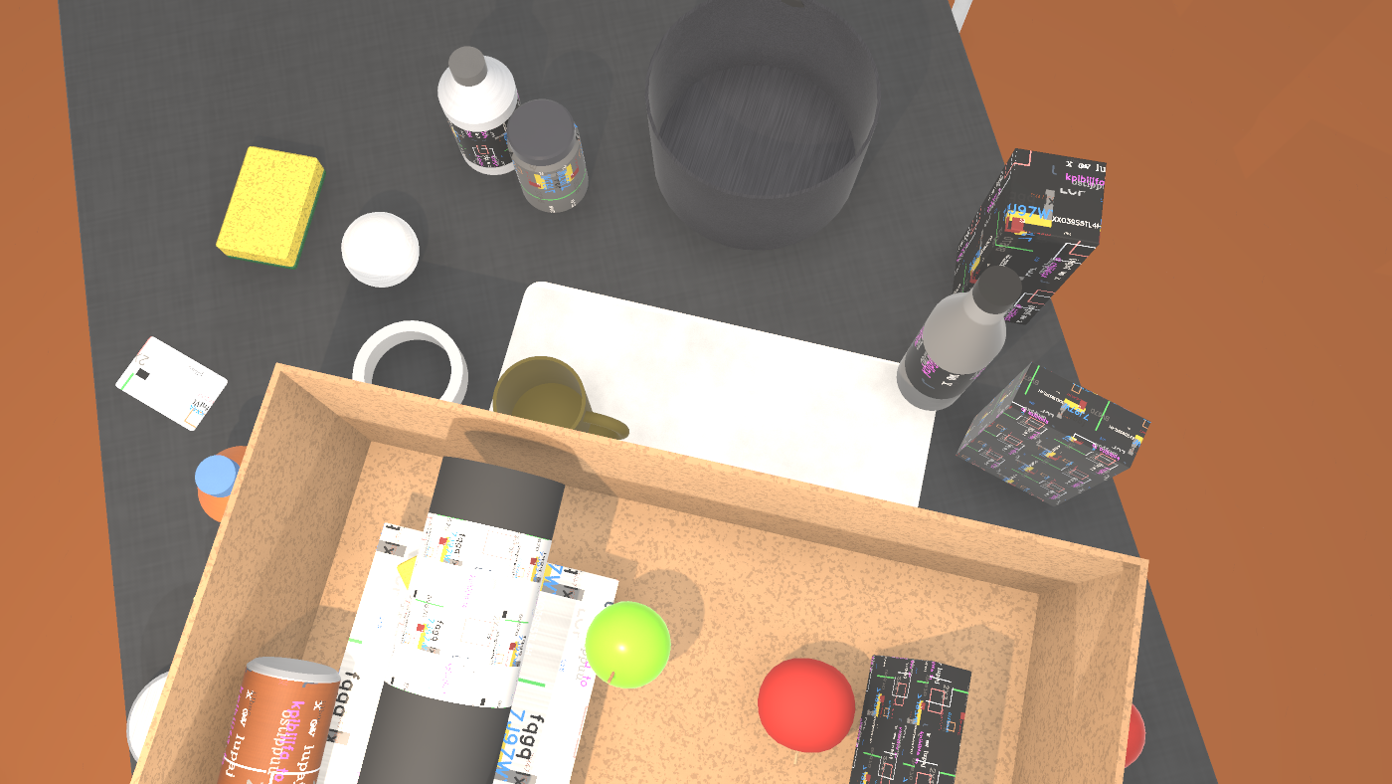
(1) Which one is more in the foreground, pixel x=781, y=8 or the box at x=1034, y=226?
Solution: box at x=1034, y=226
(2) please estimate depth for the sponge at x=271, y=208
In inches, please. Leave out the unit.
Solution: 38.8
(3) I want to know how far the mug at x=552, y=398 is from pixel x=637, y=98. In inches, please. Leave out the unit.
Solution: 12.2
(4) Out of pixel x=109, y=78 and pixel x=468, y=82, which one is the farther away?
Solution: pixel x=109, y=78
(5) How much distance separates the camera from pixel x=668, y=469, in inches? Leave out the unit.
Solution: 30.1
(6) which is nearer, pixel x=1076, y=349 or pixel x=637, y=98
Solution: pixel x=637, y=98
